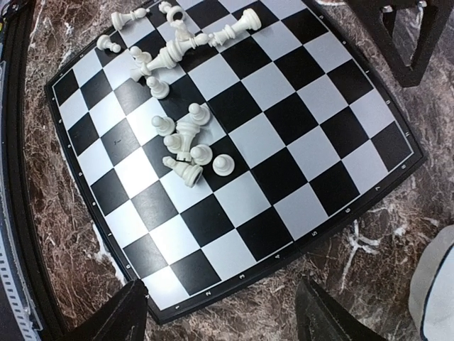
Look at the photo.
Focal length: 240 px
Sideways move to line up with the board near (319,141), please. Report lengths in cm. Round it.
7 cm to the right

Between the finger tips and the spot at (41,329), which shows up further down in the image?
the spot at (41,329)

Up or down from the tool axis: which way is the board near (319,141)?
up

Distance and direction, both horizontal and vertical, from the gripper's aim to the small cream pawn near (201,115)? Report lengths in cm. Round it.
1 cm to the left; 5 cm up

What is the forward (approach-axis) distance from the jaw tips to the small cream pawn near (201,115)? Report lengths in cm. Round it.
11 cm

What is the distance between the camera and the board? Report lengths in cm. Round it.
17 cm

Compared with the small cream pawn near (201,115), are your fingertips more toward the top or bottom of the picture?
bottom

